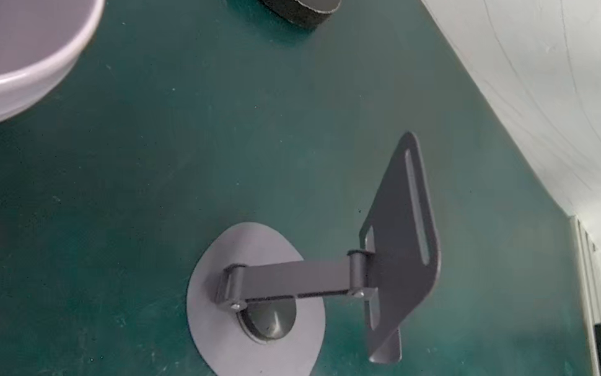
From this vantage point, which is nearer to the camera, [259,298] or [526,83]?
[259,298]

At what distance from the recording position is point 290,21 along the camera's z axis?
329 millimetres

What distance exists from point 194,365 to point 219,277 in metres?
0.04

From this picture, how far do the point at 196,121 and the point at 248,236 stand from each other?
6.6 centimetres

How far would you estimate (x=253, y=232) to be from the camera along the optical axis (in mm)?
228

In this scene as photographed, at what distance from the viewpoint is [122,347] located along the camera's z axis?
0.16m

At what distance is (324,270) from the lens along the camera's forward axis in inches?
7.16

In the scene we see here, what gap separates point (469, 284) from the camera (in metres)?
0.37

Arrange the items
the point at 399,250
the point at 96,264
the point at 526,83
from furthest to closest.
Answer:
the point at 526,83
the point at 96,264
the point at 399,250

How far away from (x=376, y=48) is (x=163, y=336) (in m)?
0.34

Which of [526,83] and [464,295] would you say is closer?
[464,295]

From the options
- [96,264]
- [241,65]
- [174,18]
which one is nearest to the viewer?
[96,264]

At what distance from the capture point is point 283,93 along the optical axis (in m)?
0.29

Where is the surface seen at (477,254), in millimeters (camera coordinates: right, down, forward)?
(176, 62, 408)

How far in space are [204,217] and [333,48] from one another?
0.21 metres

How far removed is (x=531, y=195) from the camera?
606mm

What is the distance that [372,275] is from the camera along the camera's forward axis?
173mm

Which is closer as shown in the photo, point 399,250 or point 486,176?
point 399,250

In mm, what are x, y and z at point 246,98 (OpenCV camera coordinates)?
(-34, -52, 266)

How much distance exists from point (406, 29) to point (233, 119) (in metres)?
0.33

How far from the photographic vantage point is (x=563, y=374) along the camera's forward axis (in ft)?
1.47

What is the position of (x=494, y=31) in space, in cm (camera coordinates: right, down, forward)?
(28.3, -21.3, 61.6)

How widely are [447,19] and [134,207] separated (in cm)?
58.3
